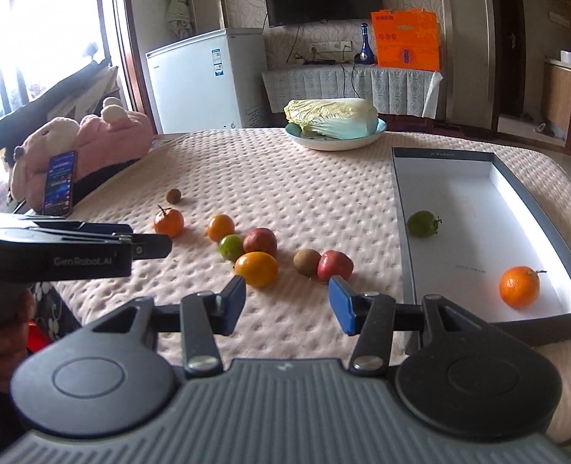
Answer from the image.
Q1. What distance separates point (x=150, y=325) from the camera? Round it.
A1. 7cm or so.

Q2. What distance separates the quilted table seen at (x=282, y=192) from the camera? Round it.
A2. 40cm or so.

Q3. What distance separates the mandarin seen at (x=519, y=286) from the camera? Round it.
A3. 16cm or so.

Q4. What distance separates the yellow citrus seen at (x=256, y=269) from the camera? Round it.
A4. 24cm or so.

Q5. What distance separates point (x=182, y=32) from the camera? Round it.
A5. 205cm or so.

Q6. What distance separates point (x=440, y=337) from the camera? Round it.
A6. 6cm or so.

